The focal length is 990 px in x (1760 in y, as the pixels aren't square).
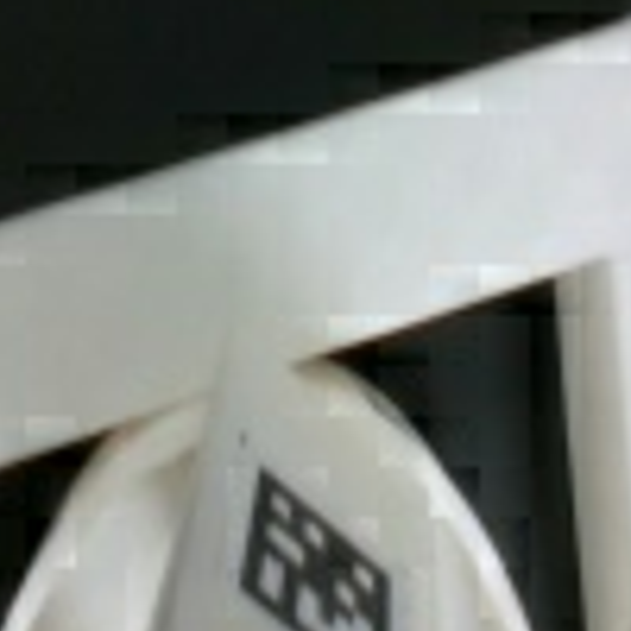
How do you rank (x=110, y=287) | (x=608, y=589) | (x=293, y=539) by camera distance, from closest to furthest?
1. (x=293, y=539)
2. (x=110, y=287)
3. (x=608, y=589)

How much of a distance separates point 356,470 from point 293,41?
0.06m

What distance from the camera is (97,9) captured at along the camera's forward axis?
0.18 meters

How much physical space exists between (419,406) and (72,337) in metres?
0.07

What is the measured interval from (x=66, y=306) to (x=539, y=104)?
7.6cm

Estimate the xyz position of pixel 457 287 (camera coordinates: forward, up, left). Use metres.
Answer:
(0.159, 0.003, -0.023)

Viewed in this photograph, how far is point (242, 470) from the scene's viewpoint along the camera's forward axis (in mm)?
132

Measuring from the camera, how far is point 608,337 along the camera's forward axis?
0.17 m

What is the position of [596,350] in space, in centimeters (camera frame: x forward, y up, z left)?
(17.3, -0.3, -4.9)

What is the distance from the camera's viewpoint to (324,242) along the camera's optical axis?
156mm

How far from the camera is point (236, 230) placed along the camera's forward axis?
0.15m

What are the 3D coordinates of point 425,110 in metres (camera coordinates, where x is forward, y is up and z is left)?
(0.157, 0.018, -0.018)

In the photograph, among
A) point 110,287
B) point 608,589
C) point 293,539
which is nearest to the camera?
point 293,539

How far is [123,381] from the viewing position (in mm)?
154

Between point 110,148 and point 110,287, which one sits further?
point 110,148

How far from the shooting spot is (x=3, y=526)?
0.18 metres

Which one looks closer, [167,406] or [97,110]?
[167,406]

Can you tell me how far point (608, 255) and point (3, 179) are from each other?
10.6 cm

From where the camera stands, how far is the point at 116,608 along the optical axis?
176 millimetres

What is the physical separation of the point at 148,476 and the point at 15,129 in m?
0.04

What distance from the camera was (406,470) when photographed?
15.8cm

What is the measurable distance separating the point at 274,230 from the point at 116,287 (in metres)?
0.02
